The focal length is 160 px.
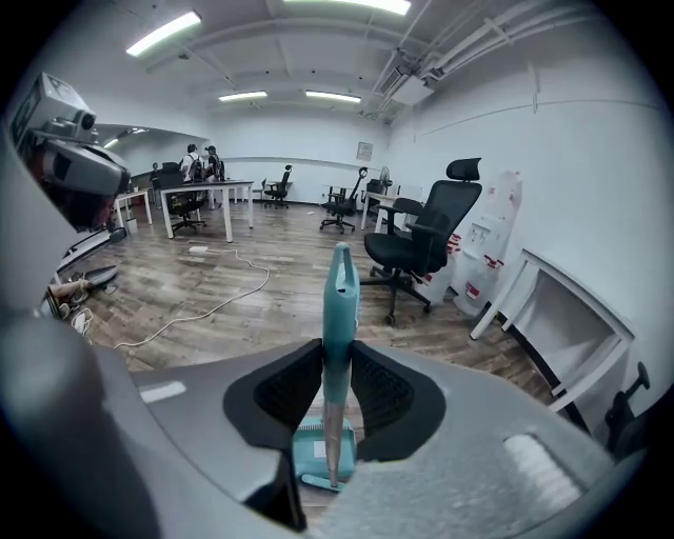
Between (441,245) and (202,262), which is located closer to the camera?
(441,245)

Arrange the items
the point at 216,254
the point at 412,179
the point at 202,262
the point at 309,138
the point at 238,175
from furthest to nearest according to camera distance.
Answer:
1. the point at 238,175
2. the point at 309,138
3. the point at 412,179
4. the point at 216,254
5. the point at 202,262

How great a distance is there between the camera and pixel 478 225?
120.3 centimetres

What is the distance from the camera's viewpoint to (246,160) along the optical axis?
407.8 cm

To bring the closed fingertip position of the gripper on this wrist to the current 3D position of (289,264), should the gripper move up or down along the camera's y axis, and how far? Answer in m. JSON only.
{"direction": "up", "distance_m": 0.063}

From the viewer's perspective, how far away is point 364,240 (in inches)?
48.68

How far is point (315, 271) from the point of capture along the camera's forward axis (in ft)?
5.04

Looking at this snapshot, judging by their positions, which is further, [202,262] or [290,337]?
[202,262]

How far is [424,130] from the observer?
2265 millimetres

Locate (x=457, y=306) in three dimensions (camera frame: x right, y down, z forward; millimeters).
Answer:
(1133, 386, 1263)

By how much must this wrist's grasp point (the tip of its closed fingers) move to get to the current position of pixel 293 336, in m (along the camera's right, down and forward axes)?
(-0.244, 0.358, 0.760)

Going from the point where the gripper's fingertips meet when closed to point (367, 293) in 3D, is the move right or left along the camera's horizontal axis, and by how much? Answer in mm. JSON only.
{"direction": "right", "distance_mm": 264}

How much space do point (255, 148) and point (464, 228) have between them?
557.9cm

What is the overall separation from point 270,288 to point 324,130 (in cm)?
484.6

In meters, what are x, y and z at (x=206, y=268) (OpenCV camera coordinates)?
(-1.235, 0.031, 1.278)

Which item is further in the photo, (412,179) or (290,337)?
(412,179)

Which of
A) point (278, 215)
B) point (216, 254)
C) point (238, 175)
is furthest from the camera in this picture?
point (238, 175)

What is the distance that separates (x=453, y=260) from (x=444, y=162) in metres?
1.85

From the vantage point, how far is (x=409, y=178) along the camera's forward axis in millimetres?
2969

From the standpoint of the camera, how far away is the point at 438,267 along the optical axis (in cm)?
96.8

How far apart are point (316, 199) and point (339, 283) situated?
17.095ft

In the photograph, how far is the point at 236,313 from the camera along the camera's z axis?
0.93 meters

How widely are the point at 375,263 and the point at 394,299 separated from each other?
785 millimetres

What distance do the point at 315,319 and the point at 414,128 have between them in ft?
13.35

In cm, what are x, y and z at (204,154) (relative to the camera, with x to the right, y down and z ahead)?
(-426.2, -361.5, 364.5)

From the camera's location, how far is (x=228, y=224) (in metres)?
1.73

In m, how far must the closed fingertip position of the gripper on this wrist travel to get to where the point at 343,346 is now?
0.01
